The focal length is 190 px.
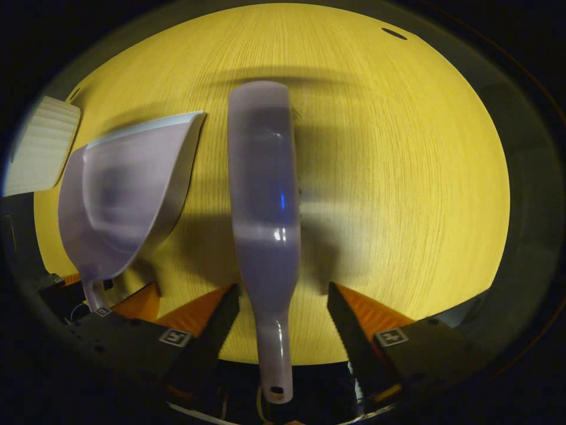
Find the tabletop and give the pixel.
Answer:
(402, 177)

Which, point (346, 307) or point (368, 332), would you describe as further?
point (346, 307)

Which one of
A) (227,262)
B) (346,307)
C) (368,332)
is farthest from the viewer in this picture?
(227,262)

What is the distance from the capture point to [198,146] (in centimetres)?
12.2

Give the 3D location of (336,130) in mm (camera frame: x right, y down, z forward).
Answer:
(39, -67, 121)

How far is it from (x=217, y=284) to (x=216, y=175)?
0.094 metres

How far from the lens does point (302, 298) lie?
133 millimetres

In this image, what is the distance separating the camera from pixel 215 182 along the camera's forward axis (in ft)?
0.410

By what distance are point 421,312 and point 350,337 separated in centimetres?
13.4

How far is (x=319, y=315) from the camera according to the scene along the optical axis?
13.5 cm

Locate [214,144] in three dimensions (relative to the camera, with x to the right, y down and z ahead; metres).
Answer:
(-0.049, -0.056, 0.122)

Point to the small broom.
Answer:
(263, 195)

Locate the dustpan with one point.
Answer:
(125, 195)

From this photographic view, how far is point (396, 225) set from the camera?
127 millimetres

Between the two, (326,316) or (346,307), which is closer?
(346,307)

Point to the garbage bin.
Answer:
(43, 147)

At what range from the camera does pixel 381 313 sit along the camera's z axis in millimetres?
80

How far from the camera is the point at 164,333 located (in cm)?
5.3

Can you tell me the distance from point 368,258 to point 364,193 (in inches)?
2.17

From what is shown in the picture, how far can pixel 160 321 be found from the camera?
67 millimetres

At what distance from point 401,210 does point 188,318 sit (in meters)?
0.163
